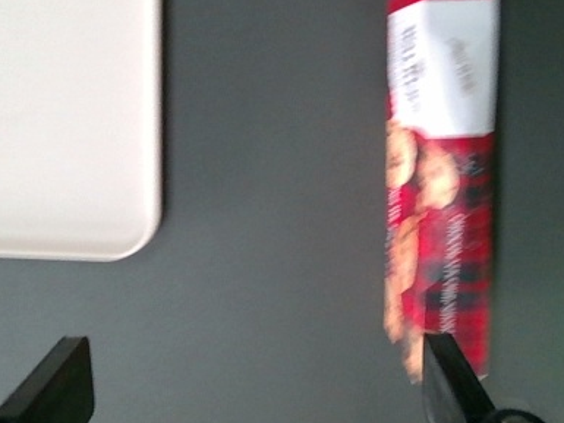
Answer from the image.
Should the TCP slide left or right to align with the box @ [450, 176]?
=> right
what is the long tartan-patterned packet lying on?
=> it's lying on a dark grey surface.
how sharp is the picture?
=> a bit soft and blurry
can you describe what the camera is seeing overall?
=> it's a view down onto a plain dark grey surface, with part of a white rounded-corner tray or similar item at the upper left. on the right there's a long red packet with a tartan pattern and pictures of what look like round biscuits. two black gripper fingers poke in at the bottom.
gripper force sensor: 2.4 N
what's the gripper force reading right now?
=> 2.4 N
